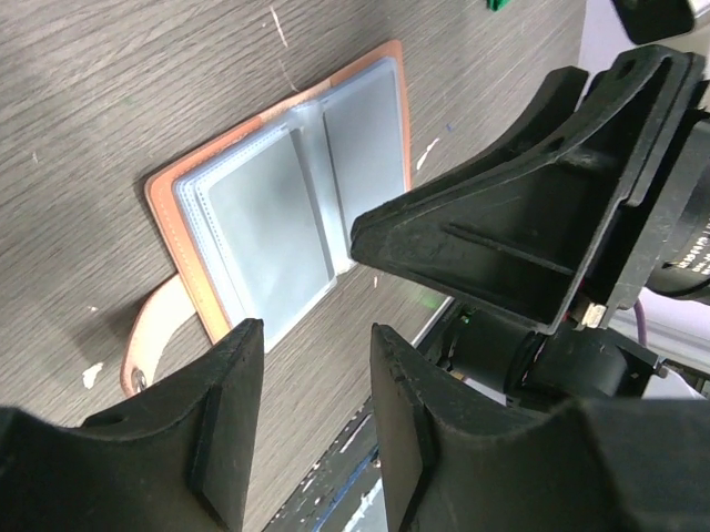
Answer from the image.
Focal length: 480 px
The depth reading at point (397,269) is 18.8 cm.
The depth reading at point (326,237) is 24.5 cm.
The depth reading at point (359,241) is 18.9 cm.
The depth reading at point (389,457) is 10.1 cm.
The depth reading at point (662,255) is 18.9 cm.
